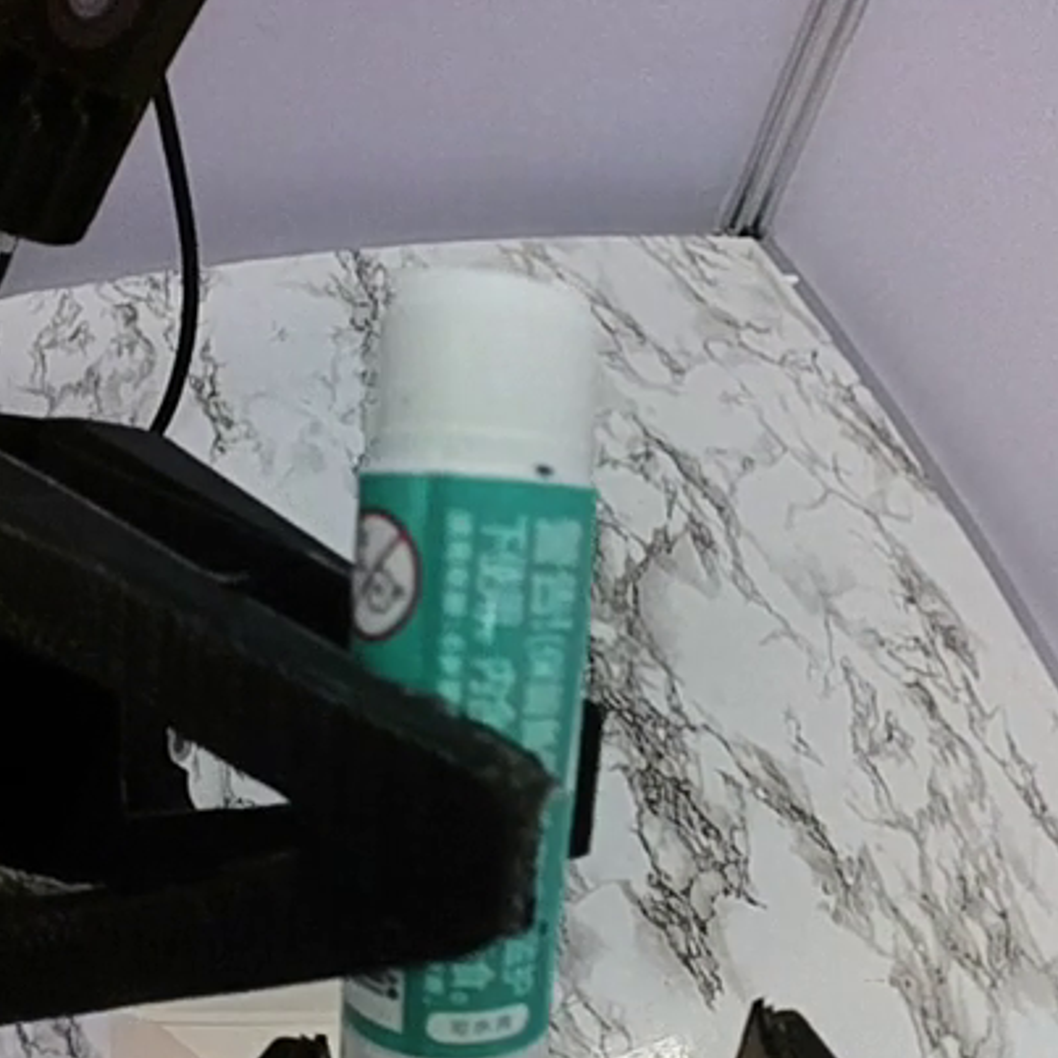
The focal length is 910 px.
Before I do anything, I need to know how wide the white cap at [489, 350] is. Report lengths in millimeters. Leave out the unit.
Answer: 17
